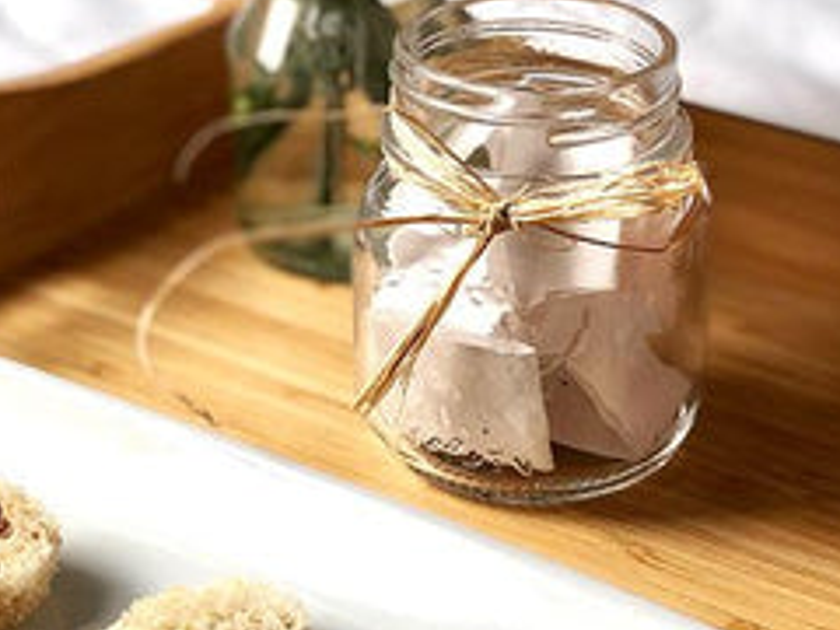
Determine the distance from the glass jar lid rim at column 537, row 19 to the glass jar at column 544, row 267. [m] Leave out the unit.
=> 0.059
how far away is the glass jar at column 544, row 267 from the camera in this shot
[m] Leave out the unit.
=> 0.676
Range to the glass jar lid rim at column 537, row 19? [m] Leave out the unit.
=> 0.709
